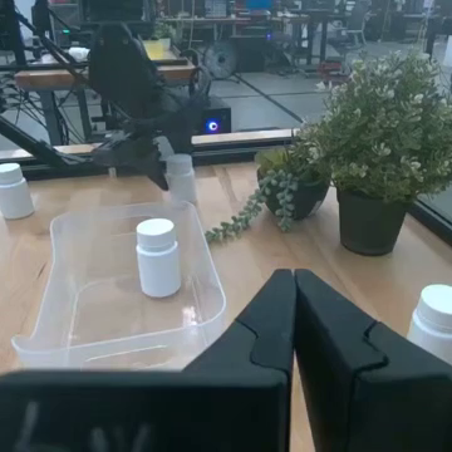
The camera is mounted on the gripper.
To line the bottle at (157, 245) up vertically with the white cap at (445, 303) in the picture, must the bottle at (157, 245) slide to the left?
A: no
B: yes
A
Which vertical edge of the frame is not the closest one to the bottle at (157, 245), right or left?
A: right
B: left
A
To look directly at the white cap at (445, 303), should a person facing the camera head-on turn left or right?
A: right
B: left
B
